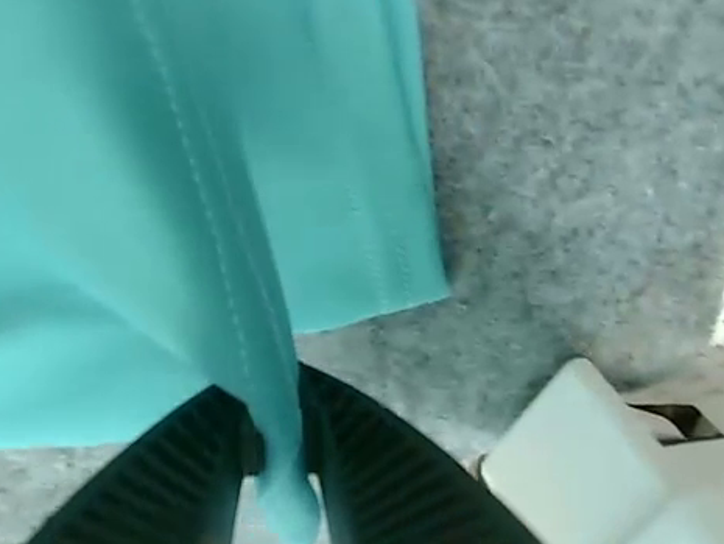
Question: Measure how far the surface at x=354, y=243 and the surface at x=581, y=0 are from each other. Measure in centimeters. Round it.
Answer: Somewhere around 7 centimeters.

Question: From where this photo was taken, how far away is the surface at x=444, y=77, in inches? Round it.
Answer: Looks like 6 inches.

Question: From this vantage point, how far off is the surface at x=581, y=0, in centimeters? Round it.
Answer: 15 centimeters, roughly.

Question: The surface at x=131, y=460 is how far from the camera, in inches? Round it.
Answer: 4 inches.

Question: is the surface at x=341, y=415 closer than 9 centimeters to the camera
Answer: Nope.

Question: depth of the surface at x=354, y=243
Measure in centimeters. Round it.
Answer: It's roughly 17 centimeters from the lens.

